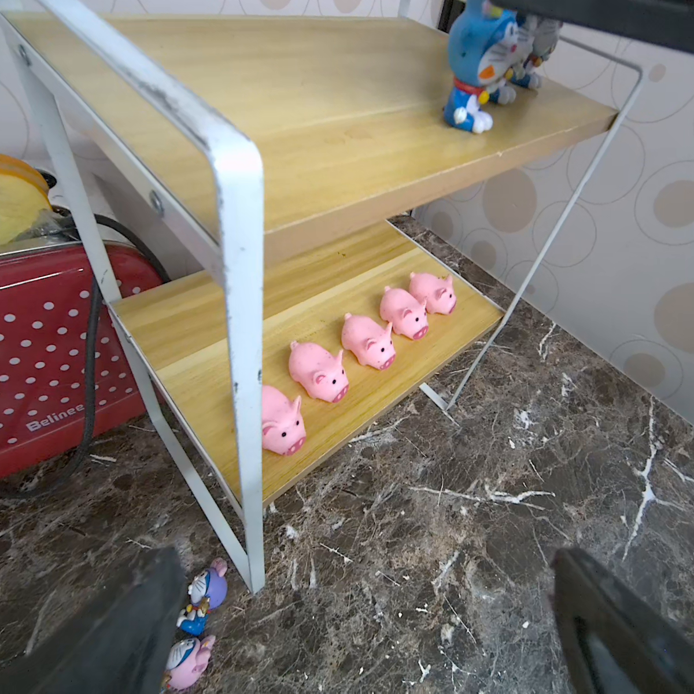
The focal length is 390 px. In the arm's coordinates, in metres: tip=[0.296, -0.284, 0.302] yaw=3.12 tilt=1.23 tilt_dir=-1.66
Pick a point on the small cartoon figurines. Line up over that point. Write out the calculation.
Small cartoon figurines: pixel (471, 72)
Spot straight below the gripper: (299, 685)
Gap right in the image ≈ 0.034 m
Gap up in the image ≈ 0.163 m
Image right, in the arm's axes = (cos(yaw), sin(yaw)) = (cos(3.12), sin(3.12)) = (-1.000, 0.022)
Image up, in the arm's axes = (-sin(yaw), cos(yaw)) = (-0.022, -1.000)
Move = gap right · image right + gap up · image up = 0.034 · (-1.000, 0.022) + 0.163 · (-0.022, -1.000) = (-0.038, -0.162) m
Target = tip + move = (0.296, -0.284) + (-0.038, -0.162) = (0.258, -0.446) m
Distance to move = √((-0.038)² + (-0.162)²) = 0.166 m
Lined up already (within 0.02 m)? 0.166 ≥ 0.02, so no
